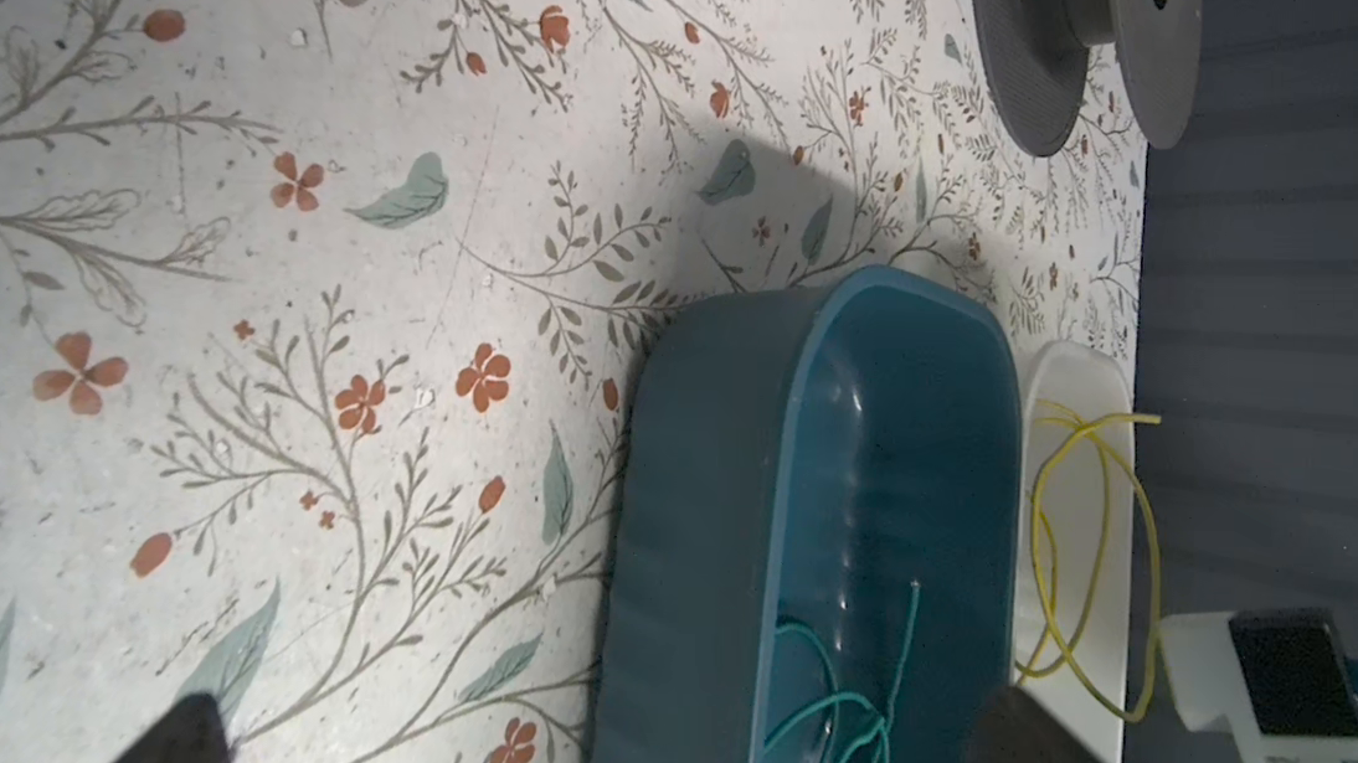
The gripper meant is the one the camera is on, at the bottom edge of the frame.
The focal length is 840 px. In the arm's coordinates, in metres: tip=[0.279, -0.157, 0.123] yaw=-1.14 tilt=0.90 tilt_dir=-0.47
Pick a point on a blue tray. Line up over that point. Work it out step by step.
Blue tray: pixel (826, 411)
Where the gripper would land: (213, 545)
Offset right in the image ≈ 0.224 m
Offset up in the image ≈ 0.006 m
Image right, in the arm's axes = (cos(yaw), sin(yaw)) = (cos(-1.14), sin(-1.14)) = (0.418, -0.909)
Image up, in the arm's axes = (-sin(yaw), cos(yaw)) = (0.909, 0.418)
Move = offset right * image right + offset up * image up = 0.224 * (0.418, -0.909) + 0.006 * (0.909, 0.418) = (0.099, -0.201) m
Goal = tip + move = (0.279, -0.157) + (0.099, -0.201) = (0.378, -0.358) m
Distance to move = sqrt(0.099^2 + (-0.201)^2) = 0.224 m
Lined up before the move (within 0.02 m)? 0.224 >= 0.02, so no
